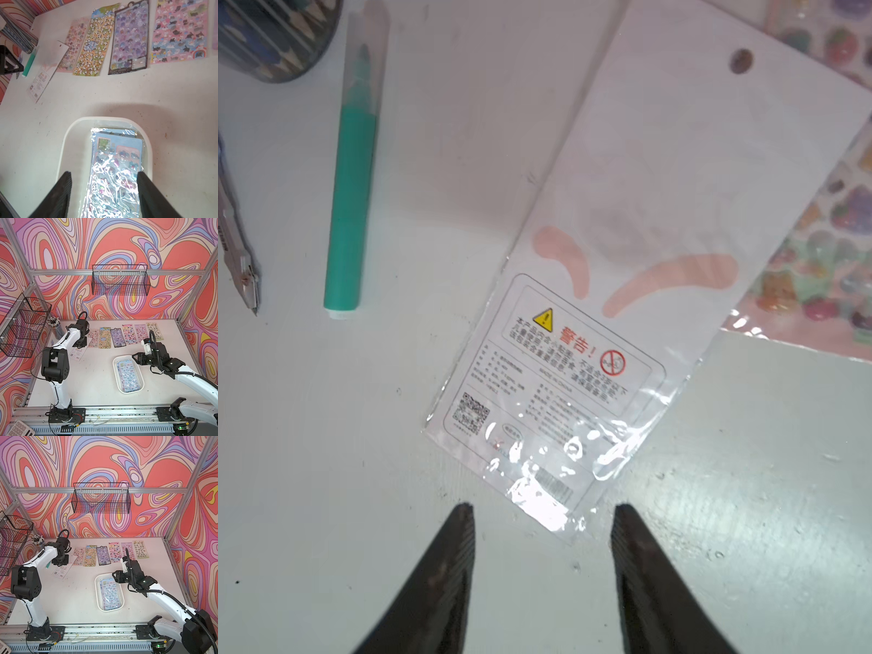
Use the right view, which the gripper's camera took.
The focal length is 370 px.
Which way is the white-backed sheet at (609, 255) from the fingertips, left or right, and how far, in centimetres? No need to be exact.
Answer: That's 3 centimetres right.
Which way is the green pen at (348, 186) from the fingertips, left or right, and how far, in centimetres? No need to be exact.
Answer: That's 9 centimetres left.
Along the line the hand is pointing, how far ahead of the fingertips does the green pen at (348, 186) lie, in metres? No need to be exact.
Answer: Estimated 0.13 metres.
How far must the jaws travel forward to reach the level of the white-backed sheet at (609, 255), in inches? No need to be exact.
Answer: Close to 4 inches.
